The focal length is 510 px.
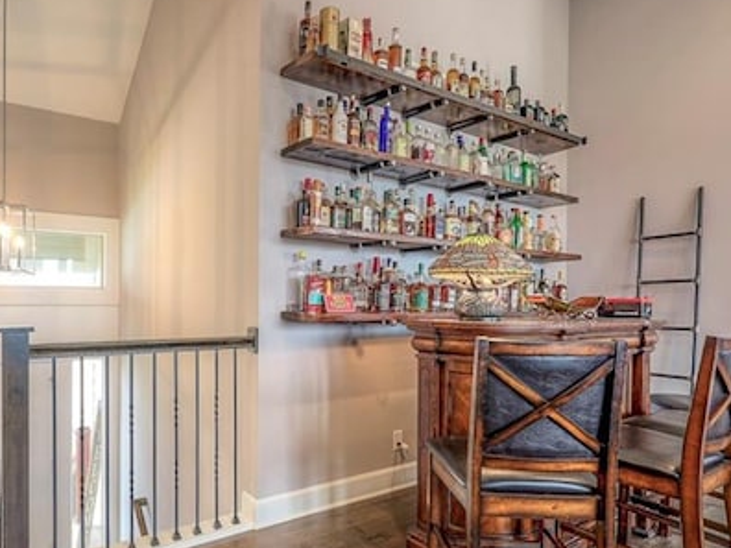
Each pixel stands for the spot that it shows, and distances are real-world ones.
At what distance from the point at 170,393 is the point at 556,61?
13.1ft

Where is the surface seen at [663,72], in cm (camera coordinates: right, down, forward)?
(204, -139, 403)

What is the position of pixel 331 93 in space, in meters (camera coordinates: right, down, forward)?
(-0.21, -0.96, 2.78)

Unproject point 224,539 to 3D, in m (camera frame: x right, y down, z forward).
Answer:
(-0.66, 1.24, 2.21)

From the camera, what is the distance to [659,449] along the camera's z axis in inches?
69.3

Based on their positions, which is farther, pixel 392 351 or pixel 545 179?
pixel 545 179

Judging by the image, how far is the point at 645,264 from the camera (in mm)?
4027

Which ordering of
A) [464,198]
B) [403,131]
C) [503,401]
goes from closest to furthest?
[503,401], [403,131], [464,198]

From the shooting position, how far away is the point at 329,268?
109 inches

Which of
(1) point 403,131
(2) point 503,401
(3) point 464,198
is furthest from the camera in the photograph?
(3) point 464,198

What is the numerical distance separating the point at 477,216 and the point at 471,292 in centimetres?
127

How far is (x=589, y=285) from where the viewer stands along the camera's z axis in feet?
14.0

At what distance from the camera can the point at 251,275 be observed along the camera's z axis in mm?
2523

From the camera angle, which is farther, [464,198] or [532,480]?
[464,198]

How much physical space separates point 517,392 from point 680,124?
3.32 metres

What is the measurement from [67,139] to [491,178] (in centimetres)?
408

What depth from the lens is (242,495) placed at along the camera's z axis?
2484 millimetres

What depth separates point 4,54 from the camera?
405 cm

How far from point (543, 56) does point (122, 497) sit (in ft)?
17.8

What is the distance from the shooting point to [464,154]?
3.28 m

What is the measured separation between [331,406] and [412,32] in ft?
7.53

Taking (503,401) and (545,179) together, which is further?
(545,179)

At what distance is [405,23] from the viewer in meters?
3.20
